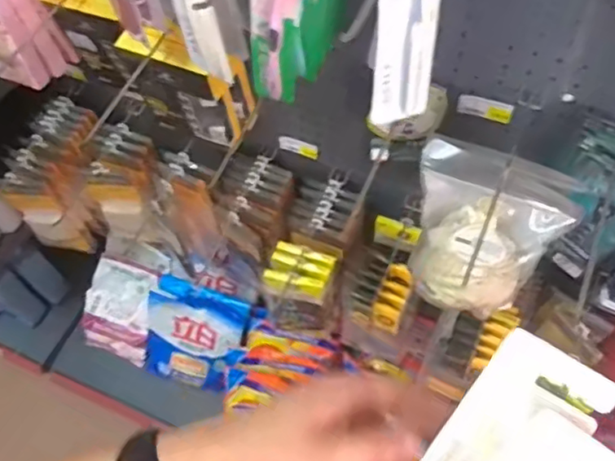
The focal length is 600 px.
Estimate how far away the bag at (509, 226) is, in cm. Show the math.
Edges: (419, 173), (584, 215)
True size ≈ 18.8 cm
Size in pixels = sqrt((584 - 419)^2 + (215 - 173)^2) = 170 px
Depth = focal length * true size / size in pixels = 600 * 18.8 / 170 = 66.4 cm
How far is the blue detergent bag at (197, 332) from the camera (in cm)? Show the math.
Edges: (147, 302), (246, 333)
True size ≈ 21.6 cm
Size in pixels = sqrt((246 - 147)^2 + (333 - 302)^2) = 104 px
Depth = focal length * true size / size in pixels = 600 * 21.6 / 104 = 124.6 cm
